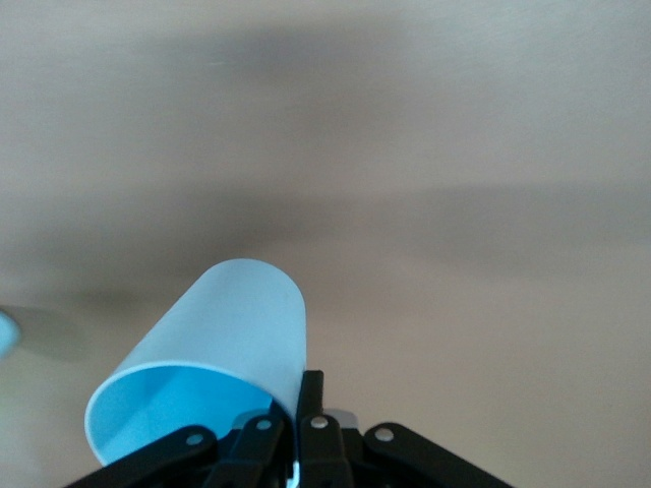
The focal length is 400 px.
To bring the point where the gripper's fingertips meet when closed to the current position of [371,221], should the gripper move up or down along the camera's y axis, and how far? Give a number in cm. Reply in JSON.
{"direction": "up", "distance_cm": 7.9}

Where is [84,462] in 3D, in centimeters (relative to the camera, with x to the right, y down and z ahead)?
(-35.5, 31.6, 56.9)

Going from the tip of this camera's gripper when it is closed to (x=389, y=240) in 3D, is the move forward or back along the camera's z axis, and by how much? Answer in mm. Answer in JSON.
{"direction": "forward", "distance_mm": 146}

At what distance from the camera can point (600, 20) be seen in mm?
218

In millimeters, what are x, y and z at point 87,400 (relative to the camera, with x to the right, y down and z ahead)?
(-304, 196, 494)

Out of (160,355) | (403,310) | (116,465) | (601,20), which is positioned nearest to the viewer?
(116,465)

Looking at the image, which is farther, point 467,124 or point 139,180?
point 139,180

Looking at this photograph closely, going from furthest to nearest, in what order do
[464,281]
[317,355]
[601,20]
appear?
[317,355] > [464,281] > [601,20]

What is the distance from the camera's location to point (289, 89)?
10.43 inches

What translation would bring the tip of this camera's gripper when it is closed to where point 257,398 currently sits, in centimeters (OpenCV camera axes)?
(-2.1, 0.9, 1.4)

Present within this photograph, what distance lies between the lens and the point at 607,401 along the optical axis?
35.3 cm

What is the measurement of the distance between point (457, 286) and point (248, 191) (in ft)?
0.603

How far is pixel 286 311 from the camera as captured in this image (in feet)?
0.537

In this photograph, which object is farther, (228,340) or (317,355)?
(317,355)

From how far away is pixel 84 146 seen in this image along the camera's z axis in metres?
0.313

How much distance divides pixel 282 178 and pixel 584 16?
21.0 cm

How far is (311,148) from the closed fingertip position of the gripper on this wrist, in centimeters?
17.6

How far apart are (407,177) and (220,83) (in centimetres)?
14.6

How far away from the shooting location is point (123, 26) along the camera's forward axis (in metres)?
0.262

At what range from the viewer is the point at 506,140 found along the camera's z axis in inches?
10.16

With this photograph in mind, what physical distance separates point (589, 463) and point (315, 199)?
1.271 feet

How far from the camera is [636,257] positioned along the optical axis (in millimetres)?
282

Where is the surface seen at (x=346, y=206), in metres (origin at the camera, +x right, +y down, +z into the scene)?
(0.014, -0.030, 0.302)

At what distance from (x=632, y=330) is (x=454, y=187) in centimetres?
19.2

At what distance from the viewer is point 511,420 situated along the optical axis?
0.385 metres

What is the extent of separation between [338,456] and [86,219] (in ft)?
1.128
